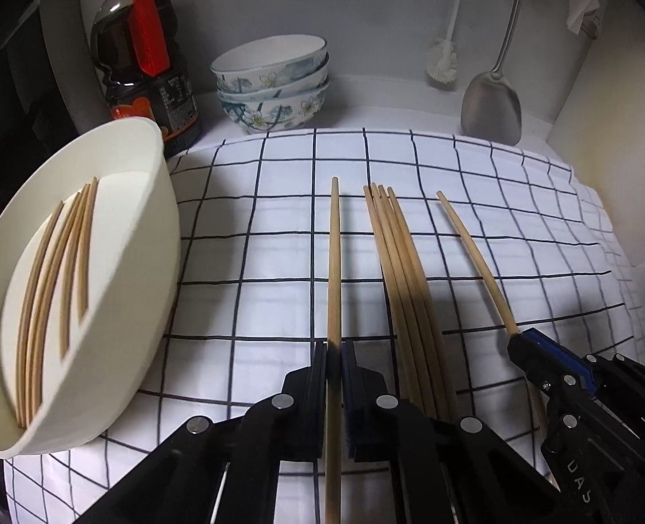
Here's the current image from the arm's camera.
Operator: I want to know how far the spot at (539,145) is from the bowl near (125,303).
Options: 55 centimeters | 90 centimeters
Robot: 55 centimeters
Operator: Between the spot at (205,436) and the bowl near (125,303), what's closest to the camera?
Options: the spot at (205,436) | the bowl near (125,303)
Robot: the spot at (205,436)
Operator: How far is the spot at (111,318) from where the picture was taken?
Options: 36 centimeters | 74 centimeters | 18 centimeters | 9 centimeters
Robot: 9 centimeters
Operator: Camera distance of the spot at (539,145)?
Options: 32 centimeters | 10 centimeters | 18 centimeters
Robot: 32 centimeters
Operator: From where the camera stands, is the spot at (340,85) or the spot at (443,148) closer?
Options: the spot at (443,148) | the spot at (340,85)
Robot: the spot at (443,148)
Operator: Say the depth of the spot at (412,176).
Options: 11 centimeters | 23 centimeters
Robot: 23 centimeters
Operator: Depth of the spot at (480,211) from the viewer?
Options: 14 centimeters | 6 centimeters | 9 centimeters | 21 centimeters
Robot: 21 centimeters
